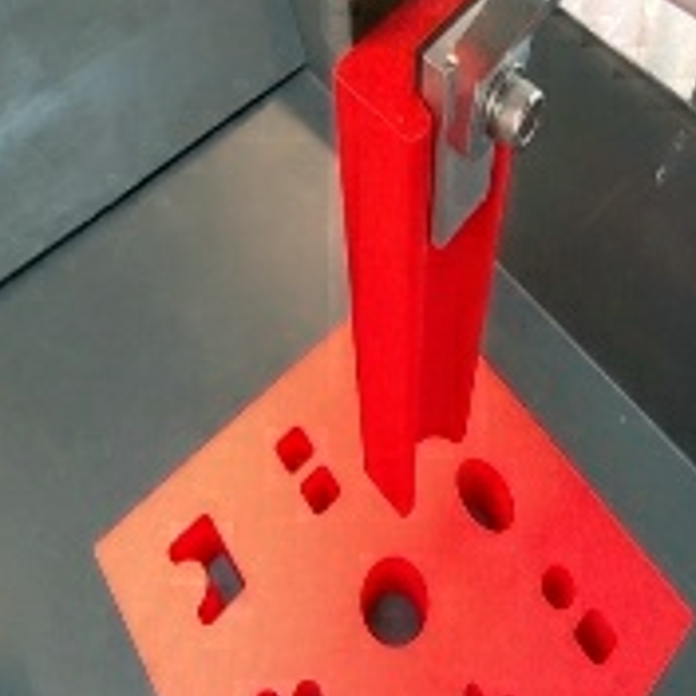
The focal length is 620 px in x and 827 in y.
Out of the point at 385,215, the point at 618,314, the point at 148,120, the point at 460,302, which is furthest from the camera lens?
the point at 148,120

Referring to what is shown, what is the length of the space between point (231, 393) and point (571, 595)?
0.242 m

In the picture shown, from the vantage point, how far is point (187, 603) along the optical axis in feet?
1.094

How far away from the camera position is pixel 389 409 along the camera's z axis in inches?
7.39

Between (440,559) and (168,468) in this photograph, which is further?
(168,468)

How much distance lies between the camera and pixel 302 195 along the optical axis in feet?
1.686

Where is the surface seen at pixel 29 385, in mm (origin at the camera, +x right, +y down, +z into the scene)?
(-224, 19, 447)

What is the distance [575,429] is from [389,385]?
283 millimetres

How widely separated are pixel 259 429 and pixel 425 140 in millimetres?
271

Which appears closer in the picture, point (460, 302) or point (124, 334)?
point (460, 302)

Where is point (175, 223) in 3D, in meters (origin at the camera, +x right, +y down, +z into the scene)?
(-0.139, -0.076, 0.505)

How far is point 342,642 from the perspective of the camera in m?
0.322

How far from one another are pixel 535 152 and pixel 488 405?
0.471 feet

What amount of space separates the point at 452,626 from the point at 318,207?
0.280m

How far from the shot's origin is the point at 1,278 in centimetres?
47.9

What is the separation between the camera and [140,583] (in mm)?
338

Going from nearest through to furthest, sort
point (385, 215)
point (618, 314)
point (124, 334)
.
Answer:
point (385, 215), point (618, 314), point (124, 334)

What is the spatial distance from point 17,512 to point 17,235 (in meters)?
0.165

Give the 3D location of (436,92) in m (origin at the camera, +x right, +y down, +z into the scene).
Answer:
(0.017, -0.037, 0.116)

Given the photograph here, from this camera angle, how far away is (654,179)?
1.180 feet

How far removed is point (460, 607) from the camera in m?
0.327

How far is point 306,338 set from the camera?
0.457 m
